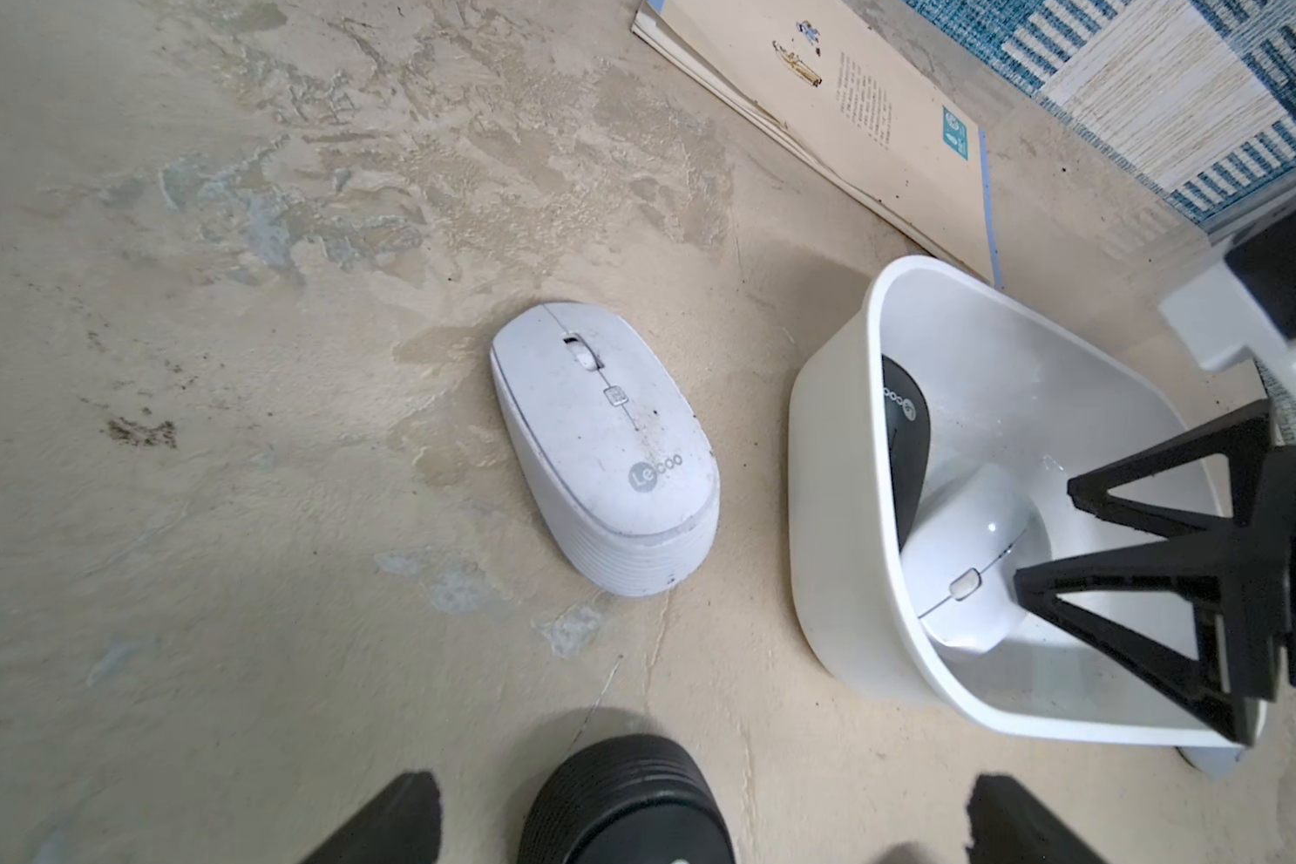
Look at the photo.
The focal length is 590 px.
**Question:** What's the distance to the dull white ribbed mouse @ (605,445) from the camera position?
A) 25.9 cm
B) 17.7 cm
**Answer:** B)

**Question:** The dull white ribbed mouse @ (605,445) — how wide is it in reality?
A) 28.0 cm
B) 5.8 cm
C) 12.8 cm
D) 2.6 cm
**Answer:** B)

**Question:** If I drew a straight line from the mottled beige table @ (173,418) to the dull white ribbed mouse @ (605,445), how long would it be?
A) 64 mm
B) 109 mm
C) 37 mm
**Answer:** B)

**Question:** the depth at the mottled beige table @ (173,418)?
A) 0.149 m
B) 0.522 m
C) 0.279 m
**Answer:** A)

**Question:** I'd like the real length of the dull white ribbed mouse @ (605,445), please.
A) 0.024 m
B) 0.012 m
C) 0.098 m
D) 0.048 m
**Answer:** C)

